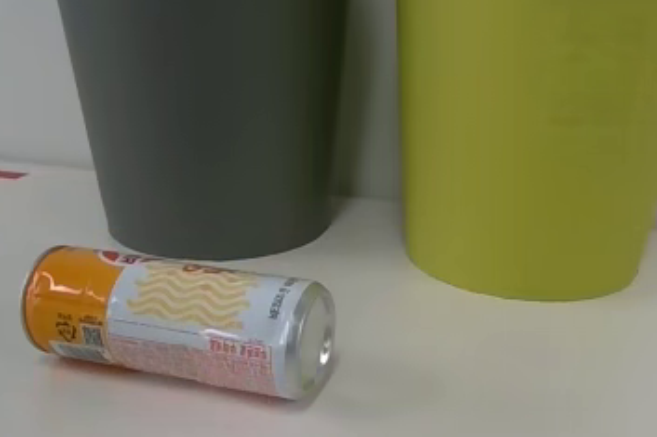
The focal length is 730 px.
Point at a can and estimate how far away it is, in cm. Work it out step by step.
Position in the image: (209, 324)
Edge pixels: (23, 291), (332, 345)
Apparent size = sqrt((332 - 23)^2 + (345 - 291)^2) = 314 px
Real size: about 14.1 cm
Depth = focal length * real size / apparent size = 730 * 14.1 / 314 = 32.8 cm
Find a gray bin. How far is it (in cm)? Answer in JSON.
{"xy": [205, 30], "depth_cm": 40.3}
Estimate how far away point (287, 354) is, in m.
0.298
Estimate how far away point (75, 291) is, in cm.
31.9
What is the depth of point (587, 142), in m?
0.393
